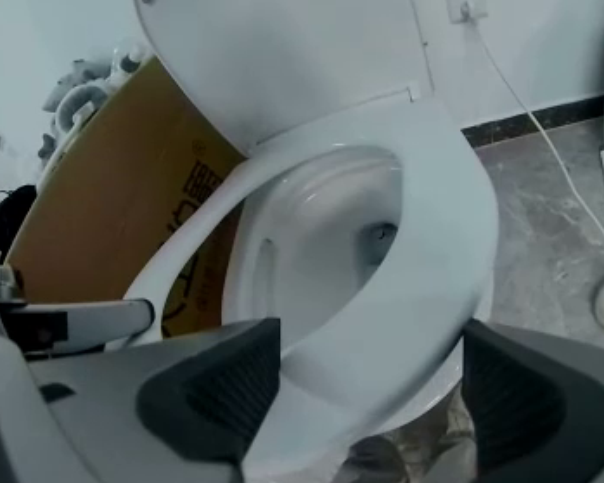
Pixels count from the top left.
**Question:** does point [551, 187] exceed 1000 millimeters in distance from the camera
**Answer:** No.

**Question:** Point [327, 277] is how far from the camera, in mm? No need to be exact.
**Answer:** 477 millimeters.

**Question:** Along the viewing direction, how far away is point [462, 12], in mm? No need to be exact.
**Answer:** 331 millimeters.

